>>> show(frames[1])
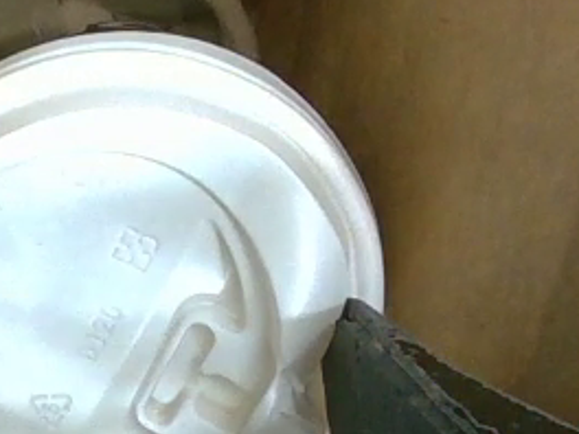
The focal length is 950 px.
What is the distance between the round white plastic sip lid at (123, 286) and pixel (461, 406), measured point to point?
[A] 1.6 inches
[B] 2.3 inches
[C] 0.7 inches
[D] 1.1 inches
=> B
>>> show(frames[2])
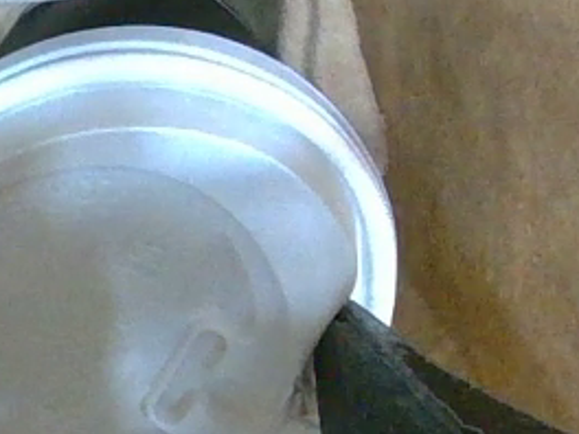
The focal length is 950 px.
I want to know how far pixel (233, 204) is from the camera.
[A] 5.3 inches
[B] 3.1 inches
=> A
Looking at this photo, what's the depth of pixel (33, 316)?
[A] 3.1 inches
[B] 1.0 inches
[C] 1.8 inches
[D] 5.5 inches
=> D
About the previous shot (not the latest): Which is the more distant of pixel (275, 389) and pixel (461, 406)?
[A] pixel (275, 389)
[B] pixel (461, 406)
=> A
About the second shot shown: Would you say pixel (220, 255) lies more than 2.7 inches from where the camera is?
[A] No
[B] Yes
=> B
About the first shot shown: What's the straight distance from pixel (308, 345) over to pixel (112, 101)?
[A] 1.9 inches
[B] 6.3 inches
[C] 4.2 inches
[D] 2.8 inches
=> A
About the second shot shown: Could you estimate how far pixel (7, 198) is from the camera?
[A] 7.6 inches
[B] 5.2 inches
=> B
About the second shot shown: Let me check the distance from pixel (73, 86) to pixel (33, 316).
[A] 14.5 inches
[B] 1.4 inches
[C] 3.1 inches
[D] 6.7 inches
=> B
